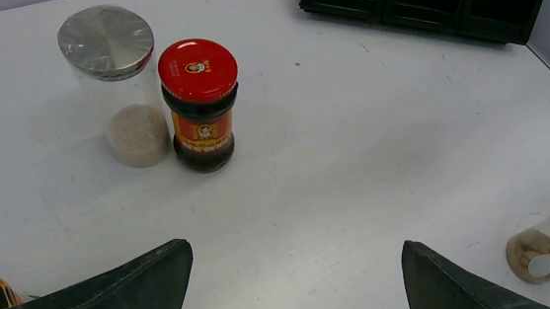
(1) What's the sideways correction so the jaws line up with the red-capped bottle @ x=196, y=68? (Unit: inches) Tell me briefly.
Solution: Around 3.6 in left.
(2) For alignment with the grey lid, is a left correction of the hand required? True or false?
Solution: True
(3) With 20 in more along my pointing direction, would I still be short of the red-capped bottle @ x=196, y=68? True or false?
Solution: False
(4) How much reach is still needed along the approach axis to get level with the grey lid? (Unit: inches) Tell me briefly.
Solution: 8.1 in from the fingertips.
